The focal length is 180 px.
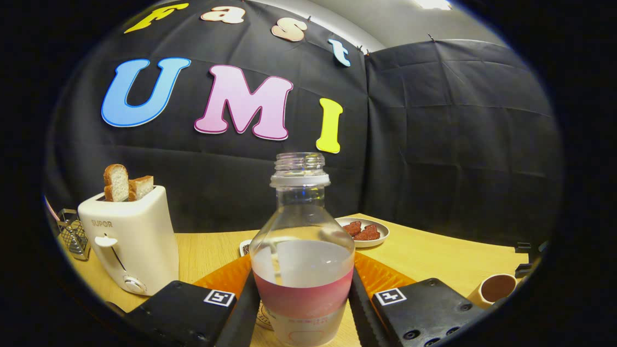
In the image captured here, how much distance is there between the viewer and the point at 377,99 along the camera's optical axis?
3.407 feet

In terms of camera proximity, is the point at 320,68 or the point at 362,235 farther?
the point at 320,68

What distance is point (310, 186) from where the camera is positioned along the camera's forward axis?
93 mm

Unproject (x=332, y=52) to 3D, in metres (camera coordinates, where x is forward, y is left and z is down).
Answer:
(0.819, -0.140, -0.824)

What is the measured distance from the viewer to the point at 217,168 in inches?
19.21

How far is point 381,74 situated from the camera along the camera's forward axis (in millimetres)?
1014

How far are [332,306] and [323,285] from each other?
0.03m

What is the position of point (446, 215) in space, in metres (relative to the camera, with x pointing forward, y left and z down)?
(0.733, -0.749, 0.258)

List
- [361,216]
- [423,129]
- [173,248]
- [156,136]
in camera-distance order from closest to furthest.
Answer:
[173,248]
[156,136]
[361,216]
[423,129]

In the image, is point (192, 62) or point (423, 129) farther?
point (423, 129)

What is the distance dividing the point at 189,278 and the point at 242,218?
1.167 feet

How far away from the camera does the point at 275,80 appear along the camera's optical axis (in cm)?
59.8

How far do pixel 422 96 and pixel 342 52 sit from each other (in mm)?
590

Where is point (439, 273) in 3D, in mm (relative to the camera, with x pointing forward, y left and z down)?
(245, -283, 245)

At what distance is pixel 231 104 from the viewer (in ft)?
1.64

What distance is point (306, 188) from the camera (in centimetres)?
9.3

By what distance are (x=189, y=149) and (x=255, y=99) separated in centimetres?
29.3

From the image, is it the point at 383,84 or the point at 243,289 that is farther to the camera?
the point at 383,84

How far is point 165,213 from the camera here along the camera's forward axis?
222 mm

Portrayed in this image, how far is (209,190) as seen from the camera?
0.47 metres

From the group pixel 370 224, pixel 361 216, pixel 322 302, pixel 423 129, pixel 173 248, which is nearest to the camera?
pixel 322 302

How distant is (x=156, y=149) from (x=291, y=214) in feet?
1.64

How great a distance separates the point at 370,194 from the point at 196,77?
3.589ft
